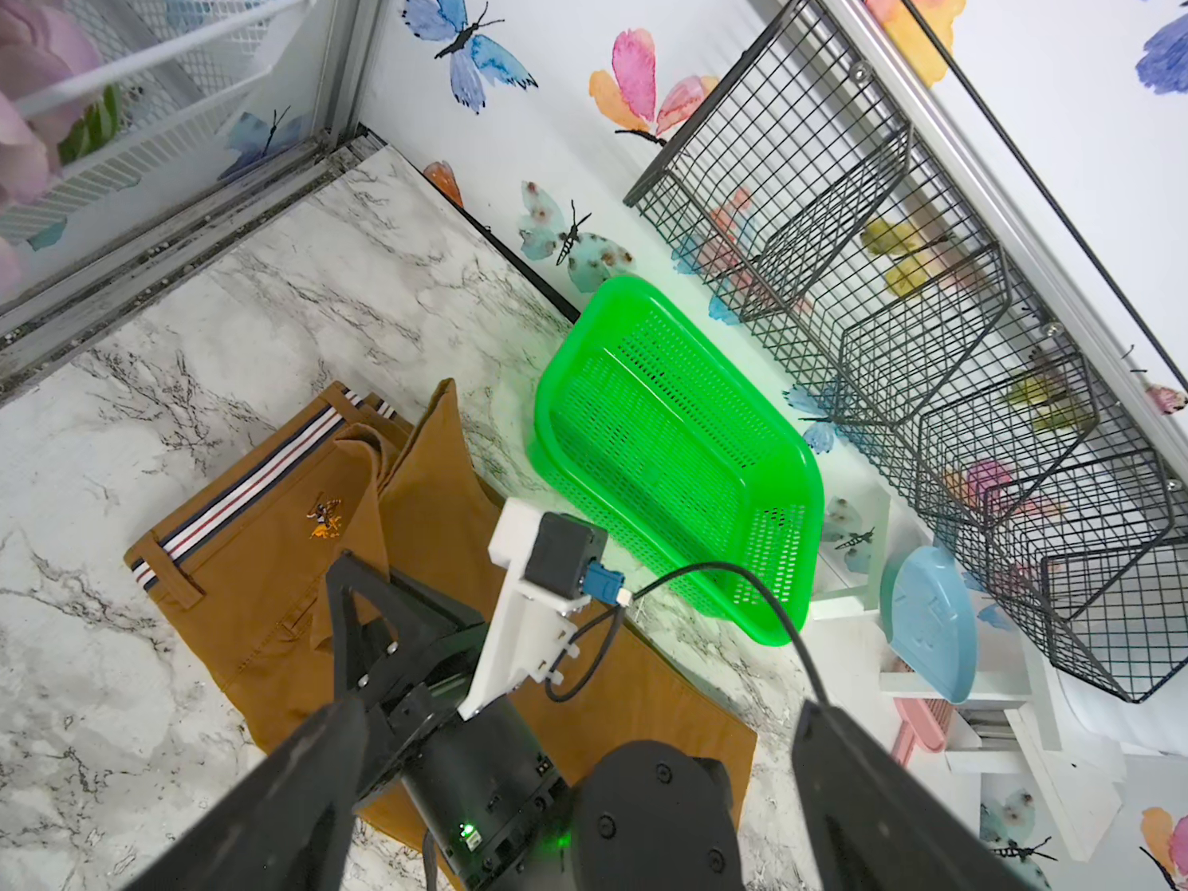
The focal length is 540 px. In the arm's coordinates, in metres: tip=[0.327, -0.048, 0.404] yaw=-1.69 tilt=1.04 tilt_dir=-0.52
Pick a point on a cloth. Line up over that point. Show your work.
Cloth: pixel (220, 593)
Going straight down, the gripper lands at: (273, 704)
Error right in the image ≈ -0.050 m
Error up in the image ≈ 0.065 m
Image right, in the arm's axes = (cos(yaw), sin(yaw)) = (cos(-1.69), sin(-1.69)) = (-0.119, -0.993)
Image up, in the arm's axes = (-sin(yaw), cos(yaw)) = (0.993, -0.119)
Move = error right · image right + error up · image up = -0.050 · (-0.119, -0.993) + 0.065 · (0.993, -0.119) = (0.070, 0.042) m
Goal = tip + move = (0.327, -0.048) + (0.070, 0.042) = (0.397, -0.006) m
Distance to move = √(0.070² + 0.042²) = 0.082 m
Lined up before the move (within 0.02 m)? 0.082 ≥ 0.02, so no
